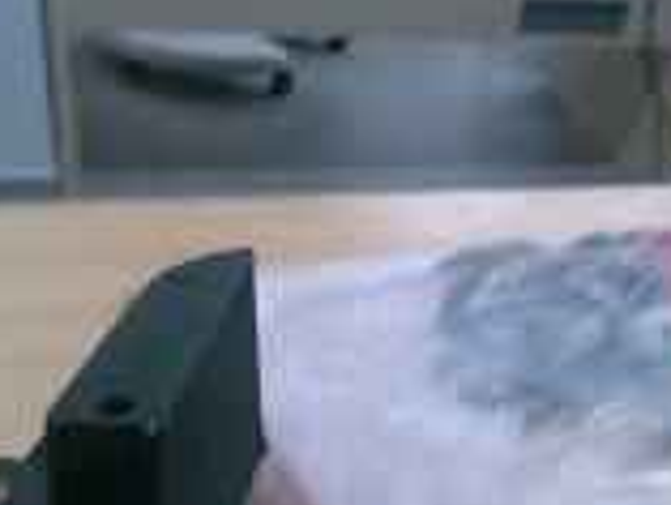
depth to the bag seen at (463,477) ... 0.37 m
depth reading for the spot at (288,44) ... 2.35 m
d(the bag seen at (463,477), the spot at (288,44)) ... 2.08 m
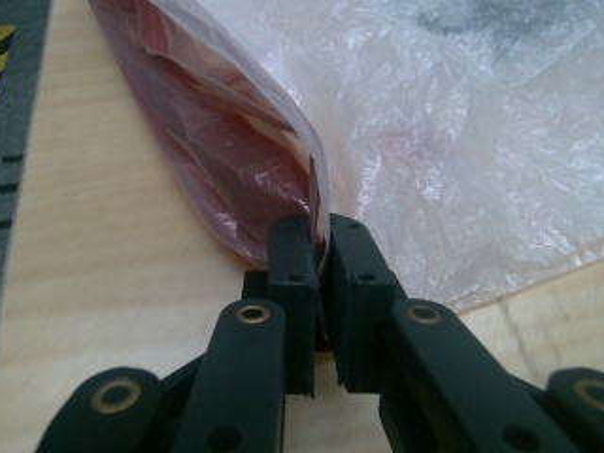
depth to the bag seen at (484,142) ... 0.15 m
depth reading for the spot at (0,163) ... 0.90 m
d(the bag seen at (484,142), the spot at (367,112)) ... 0.04 m
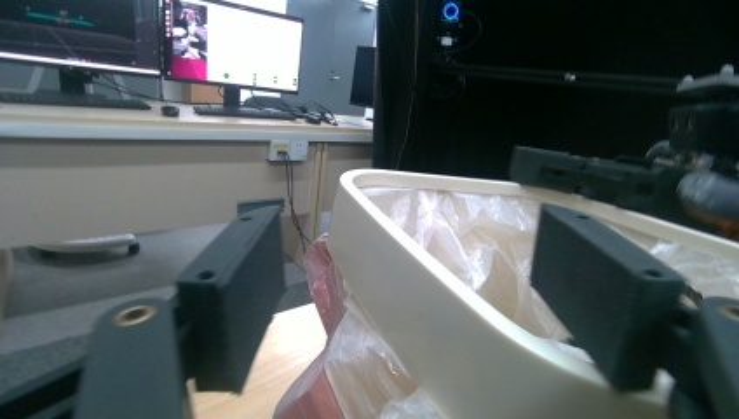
depth to the spot at (143,88) ... 1.81 m
depth reading for the spot at (671,292) ... 0.07 m
d(the spot at (609,112), the spot at (260,63)) ... 1.42 m
